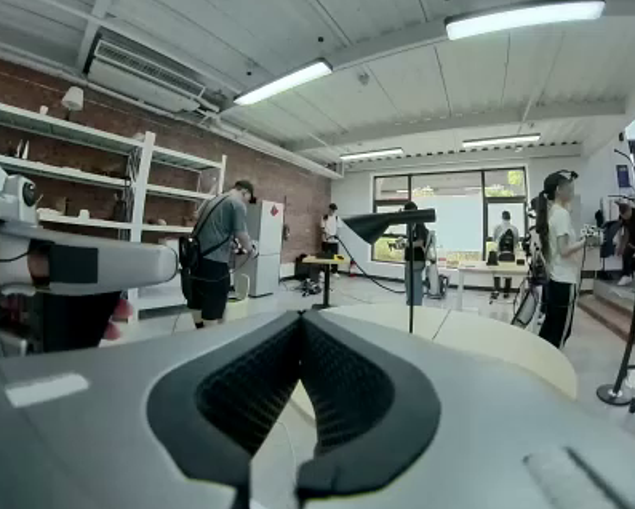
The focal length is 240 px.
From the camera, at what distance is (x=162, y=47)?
4.444ft

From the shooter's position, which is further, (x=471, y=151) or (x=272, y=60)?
(x=471, y=151)

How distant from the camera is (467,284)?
4164 millimetres

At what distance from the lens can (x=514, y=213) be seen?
3753 millimetres

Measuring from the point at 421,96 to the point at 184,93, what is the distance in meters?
2.670

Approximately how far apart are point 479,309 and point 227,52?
4246 millimetres

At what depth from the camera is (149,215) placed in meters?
2.346

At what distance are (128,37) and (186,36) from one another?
1.649 feet

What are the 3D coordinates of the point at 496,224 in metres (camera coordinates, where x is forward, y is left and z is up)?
(3.956, -3.324, 0.397)

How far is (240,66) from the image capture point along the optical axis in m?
1.812

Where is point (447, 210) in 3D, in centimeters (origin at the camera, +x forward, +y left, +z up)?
(440.4, -254.5, 76.9)

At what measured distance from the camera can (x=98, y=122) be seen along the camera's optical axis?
67.63 inches

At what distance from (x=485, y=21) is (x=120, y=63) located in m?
2.875

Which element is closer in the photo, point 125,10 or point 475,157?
point 125,10

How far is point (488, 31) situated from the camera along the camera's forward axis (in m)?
0.890

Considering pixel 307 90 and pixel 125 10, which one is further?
pixel 307 90

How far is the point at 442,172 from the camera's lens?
4.298 metres
